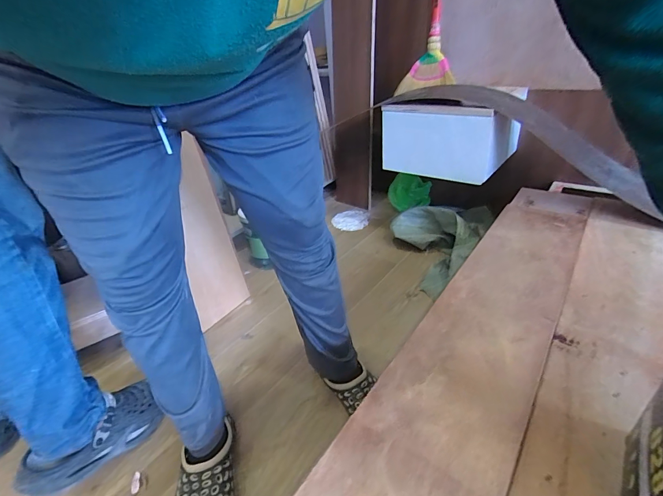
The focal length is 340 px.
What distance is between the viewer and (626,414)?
0.478 metres

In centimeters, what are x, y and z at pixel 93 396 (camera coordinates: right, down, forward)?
(-46.0, 28.7, 66.1)

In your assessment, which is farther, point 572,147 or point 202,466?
point 572,147

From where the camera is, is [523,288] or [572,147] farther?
[572,147]

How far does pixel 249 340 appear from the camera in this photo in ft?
3.228

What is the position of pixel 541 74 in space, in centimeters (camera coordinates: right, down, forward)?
(70.0, -58.1, 114.3)

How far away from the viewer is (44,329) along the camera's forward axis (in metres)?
0.575

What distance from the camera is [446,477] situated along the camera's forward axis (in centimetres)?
42.3

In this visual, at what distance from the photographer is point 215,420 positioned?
2.200ft

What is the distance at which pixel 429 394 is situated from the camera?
1.712 feet

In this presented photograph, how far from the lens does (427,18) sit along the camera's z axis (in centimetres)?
132.6

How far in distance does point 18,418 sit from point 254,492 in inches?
16.62

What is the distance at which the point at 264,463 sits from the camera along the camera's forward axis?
0.694 metres

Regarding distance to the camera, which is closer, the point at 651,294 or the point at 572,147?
the point at 651,294

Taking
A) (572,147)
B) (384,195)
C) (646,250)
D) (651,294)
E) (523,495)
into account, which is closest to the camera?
(523,495)

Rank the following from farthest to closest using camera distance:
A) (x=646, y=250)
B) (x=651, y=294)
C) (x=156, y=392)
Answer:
1. (x=646, y=250)
2. (x=651, y=294)
3. (x=156, y=392)

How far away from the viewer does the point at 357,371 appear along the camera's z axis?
78.3 centimetres

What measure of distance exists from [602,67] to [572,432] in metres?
0.447

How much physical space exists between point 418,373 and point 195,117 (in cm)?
50.0

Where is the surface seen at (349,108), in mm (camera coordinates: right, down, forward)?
(78, -600, 1468)

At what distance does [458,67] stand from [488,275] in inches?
37.67

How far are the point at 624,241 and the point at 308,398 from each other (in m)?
0.844

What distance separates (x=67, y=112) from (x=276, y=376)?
68.6 cm
